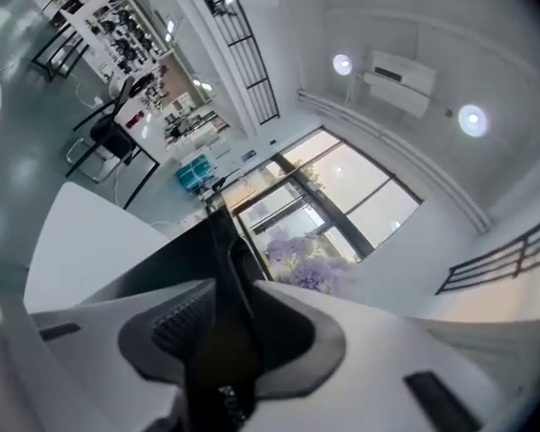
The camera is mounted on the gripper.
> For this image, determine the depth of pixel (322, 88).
approx. 4.625 m
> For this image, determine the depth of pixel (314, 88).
approx. 4.586 m
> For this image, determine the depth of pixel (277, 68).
approx. 3.709 m
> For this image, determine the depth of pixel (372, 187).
approx. 3.584 m
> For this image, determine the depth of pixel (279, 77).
approx. 3.946 m
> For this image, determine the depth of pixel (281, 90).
approx. 4.337 m
